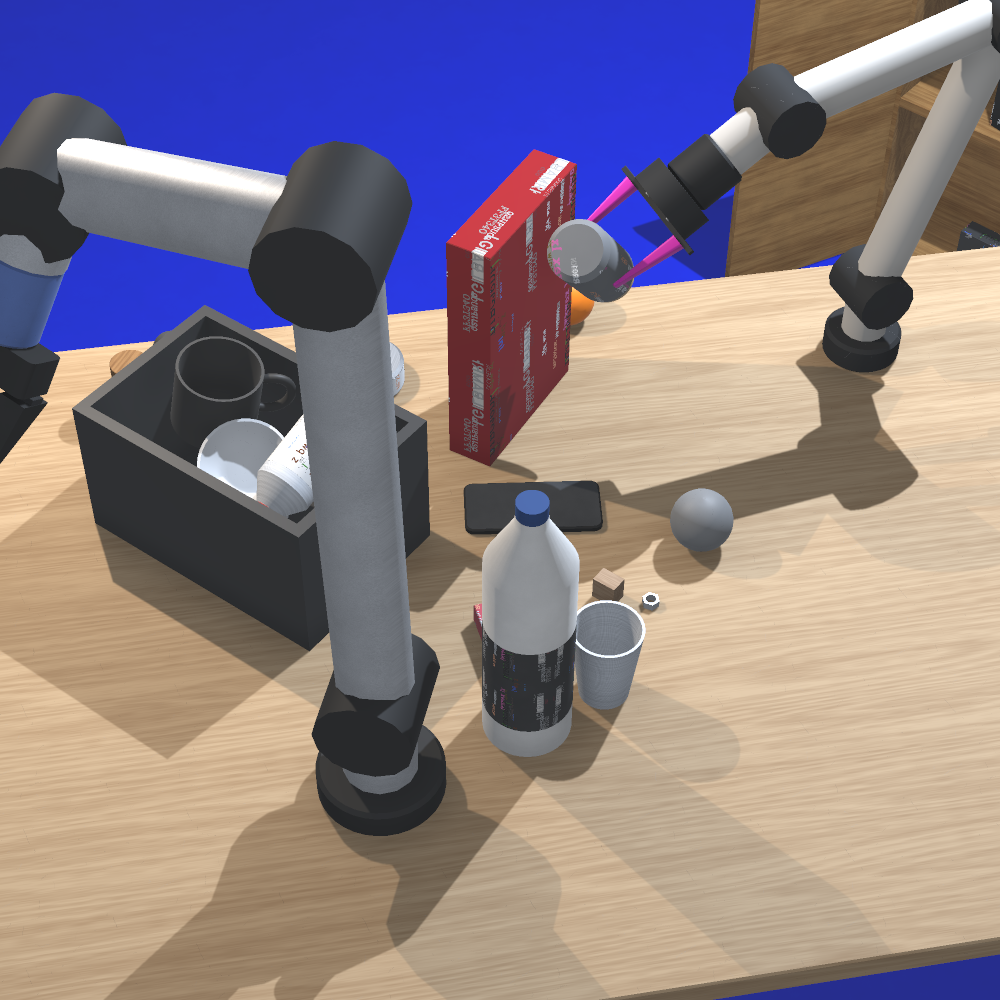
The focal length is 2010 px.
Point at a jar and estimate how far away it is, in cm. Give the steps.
Position in the image: (589, 260)
Edge pixels: (570, 285), (611, 238)
Apparent size = √((611 − 570)² + (285 − 238)²) = 62 px
True size ≈ 6.2 cm
Distance = focal length × true size / apparent size = 2010 × 6.2 / 62 = 201.0 cm
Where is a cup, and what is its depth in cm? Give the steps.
Position in the image: (607, 652)
Edge pixels: (605, 709), (612, 601)
Apparent size = √((612 − 605)² + (709 − 601)²) = 108 px
True size ≈ 10.8 cm
Distance = focal length × true size / apparent size = 2010 × 10.8 / 108 = 201.0 cm
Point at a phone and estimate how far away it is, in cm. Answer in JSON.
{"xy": [565, 506], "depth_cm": 217.5}
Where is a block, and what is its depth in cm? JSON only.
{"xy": [608, 586], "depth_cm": 207.1}
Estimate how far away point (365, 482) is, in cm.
158.6
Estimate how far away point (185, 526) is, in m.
2.045
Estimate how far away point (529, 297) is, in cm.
214.5
